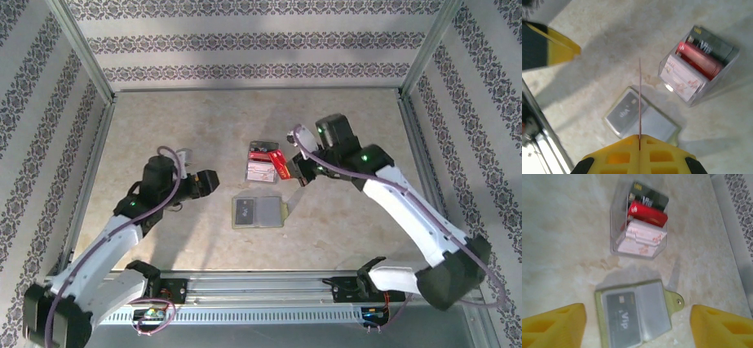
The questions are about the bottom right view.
What advance is still needed to bring the fingertips level with the grey card at [620, 320], in centimetres? Leave out the unit.
11
What's the horizontal offset of the grey card at [620, 320] from the tool tip in this view, in centimetres? Leave out the unit. Use signs: + is right.
-3
To have my jaws aim straight at the grey card at [620, 320], which way in my camera view: up or down?
down
